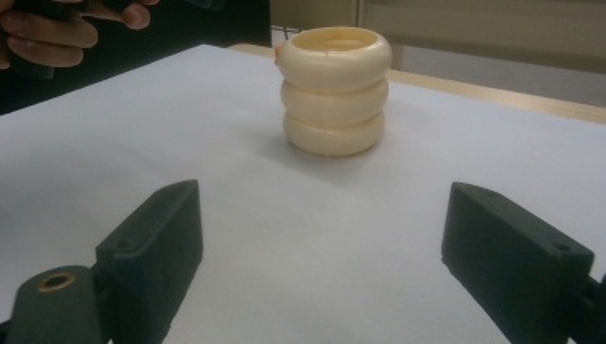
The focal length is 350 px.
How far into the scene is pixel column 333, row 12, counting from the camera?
Around 77.4 inches.
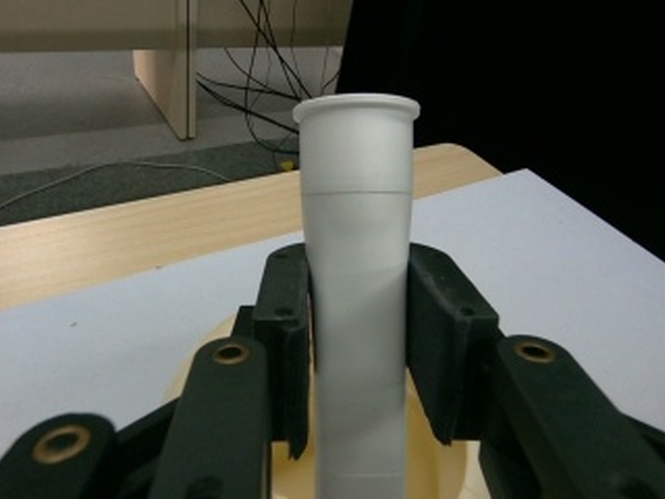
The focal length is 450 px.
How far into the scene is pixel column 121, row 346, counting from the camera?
Around 9.8 inches.
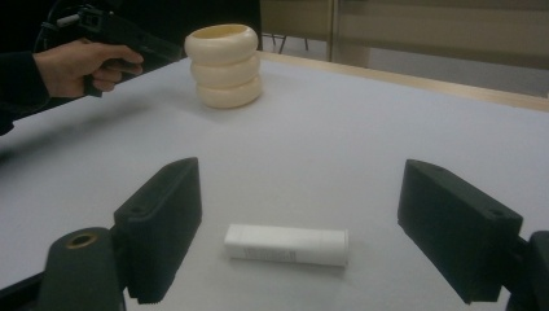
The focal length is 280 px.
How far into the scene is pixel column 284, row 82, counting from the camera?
Around 18.9 inches.
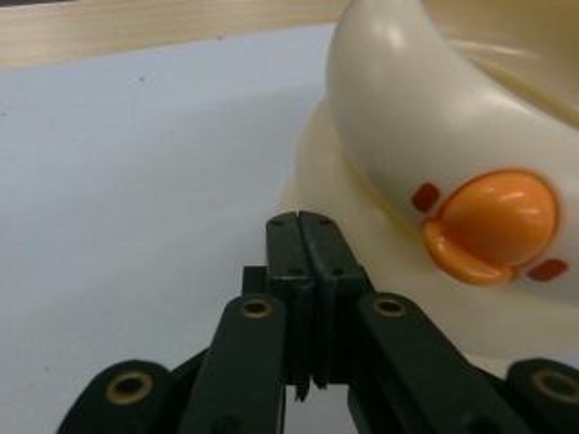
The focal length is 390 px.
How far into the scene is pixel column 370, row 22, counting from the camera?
Around 2.7 inches.
